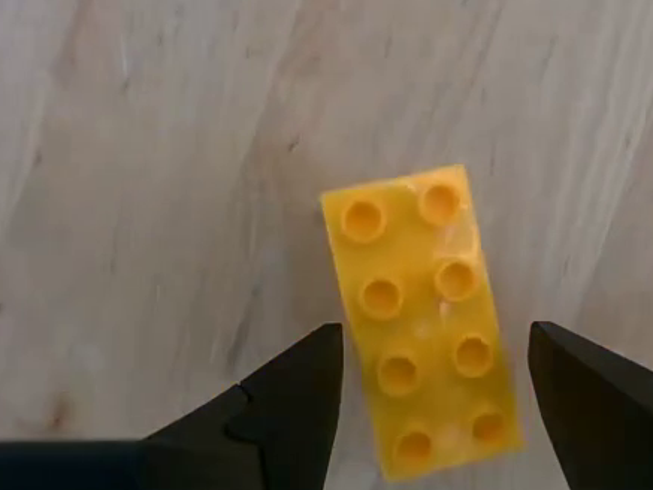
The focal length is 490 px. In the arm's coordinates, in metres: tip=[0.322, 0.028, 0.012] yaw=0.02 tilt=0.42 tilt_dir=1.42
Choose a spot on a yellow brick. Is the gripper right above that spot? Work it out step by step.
Yellow brick: at (401, 220)
Going straight down, the gripper lands at: (435, 340)
Gap right in the picture ~ -0.008 m
Gap up in the picture ~ 0.026 m
Picture right, in the arm's axes = (cos(yaw), sin(yaw)) = (cos(0.02), sin(0.02)) = (1.000, 0.020)
Picture up, in the arm's axes = (-sin(yaw), cos(yaw)) = (-0.020, 1.000)
Move = gap right * picture right + gap up * picture up = -0.008 * (1.000, 0.020) + 0.026 * (-0.020, 1.000) = (-0.009, 0.026) m
Goal = tip + move = (0.322, 0.028) + (-0.009, 0.026) = (0.313, 0.054) m
Distance to move = sqrt((-0.009)**2 + 0.026**2) = 0.028 m
Lined up (within 0.02 m)? 0.028 >= 0.02, so no
